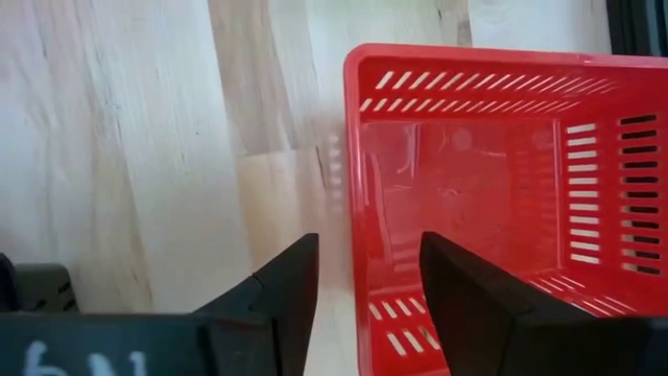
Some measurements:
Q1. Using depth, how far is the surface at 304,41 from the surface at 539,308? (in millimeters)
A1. 152 mm

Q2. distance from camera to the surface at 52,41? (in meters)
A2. 0.138 m

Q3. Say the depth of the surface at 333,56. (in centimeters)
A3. 17.0 cm

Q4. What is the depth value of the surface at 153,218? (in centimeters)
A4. 14.5 cm

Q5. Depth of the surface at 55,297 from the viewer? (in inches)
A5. 4.8 in

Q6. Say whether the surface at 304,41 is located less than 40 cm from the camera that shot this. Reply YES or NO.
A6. YES

